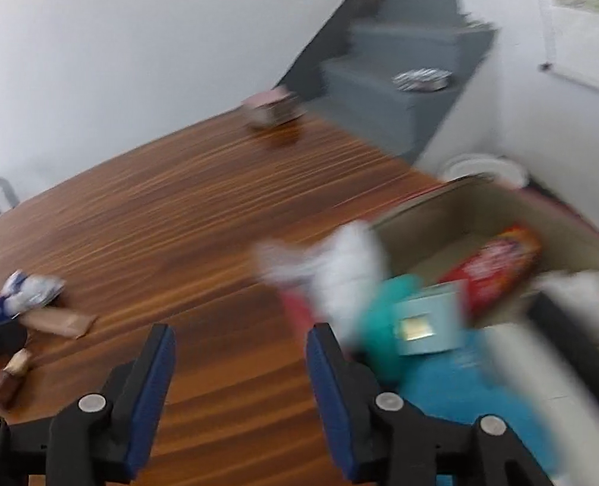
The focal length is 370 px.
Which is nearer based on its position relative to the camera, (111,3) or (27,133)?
(111,3)

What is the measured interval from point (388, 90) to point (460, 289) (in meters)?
1.230

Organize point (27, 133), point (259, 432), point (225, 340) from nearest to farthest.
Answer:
point (259, 432) → point (225, 340) → point (27, 133)

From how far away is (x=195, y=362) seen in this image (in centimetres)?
24.4

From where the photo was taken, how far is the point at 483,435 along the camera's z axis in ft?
0.222

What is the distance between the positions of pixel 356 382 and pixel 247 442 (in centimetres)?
13.5

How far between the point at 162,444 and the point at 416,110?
1.232m

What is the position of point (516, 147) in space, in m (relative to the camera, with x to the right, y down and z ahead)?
(0.848, -0.356, 1.200)

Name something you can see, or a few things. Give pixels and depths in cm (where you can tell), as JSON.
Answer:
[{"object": "black slab", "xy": [573, 344]}, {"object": "pink box", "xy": [273, 109], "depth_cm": 59.1}, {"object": "red can", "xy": [493, 267], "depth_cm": 21.2}, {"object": "pale blue carton", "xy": [427, 318], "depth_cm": 14.9}]

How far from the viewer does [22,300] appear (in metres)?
0.298

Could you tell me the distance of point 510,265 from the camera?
0.696 feet

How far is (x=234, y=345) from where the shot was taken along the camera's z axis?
9.91 inches

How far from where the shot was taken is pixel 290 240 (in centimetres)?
33.9

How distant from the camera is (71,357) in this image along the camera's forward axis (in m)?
0.265

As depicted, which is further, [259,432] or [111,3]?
[111,3]

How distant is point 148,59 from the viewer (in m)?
1.583

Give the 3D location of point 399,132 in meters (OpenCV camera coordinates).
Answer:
(0.386, -0.411, 1.306)

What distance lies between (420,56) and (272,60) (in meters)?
0.827
